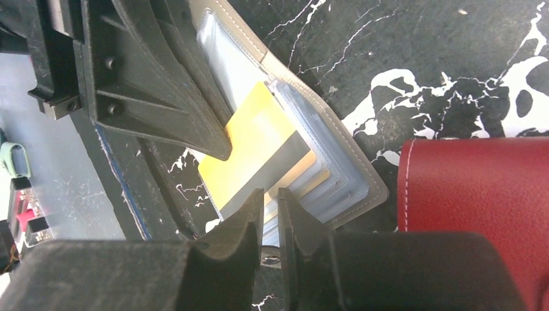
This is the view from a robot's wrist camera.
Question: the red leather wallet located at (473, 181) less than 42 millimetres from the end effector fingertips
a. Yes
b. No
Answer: b. No

